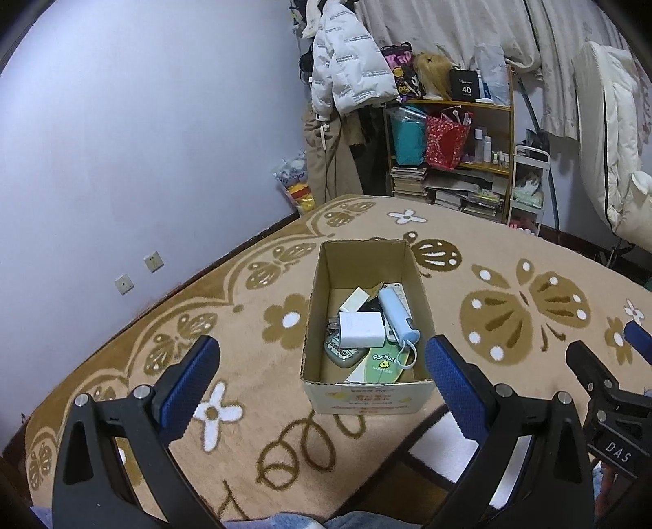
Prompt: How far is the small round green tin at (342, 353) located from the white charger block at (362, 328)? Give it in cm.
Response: 4.5 cm.

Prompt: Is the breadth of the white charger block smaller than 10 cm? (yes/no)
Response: Yes.

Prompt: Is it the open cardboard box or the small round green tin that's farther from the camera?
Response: The small round green tin.

